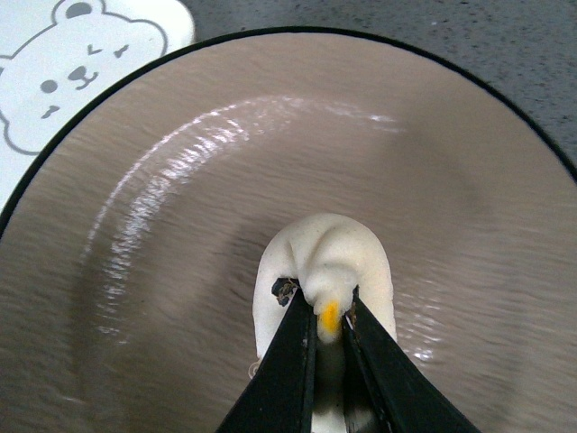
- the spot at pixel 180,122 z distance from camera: 15 cm
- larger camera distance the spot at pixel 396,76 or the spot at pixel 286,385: the spot at pixel 396,76
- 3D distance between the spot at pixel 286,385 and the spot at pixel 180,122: 12 cm
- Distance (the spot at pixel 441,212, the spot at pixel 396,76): 6 cm
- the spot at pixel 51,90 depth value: 22 cm
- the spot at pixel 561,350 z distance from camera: 11 cm
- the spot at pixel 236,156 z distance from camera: 16 cm
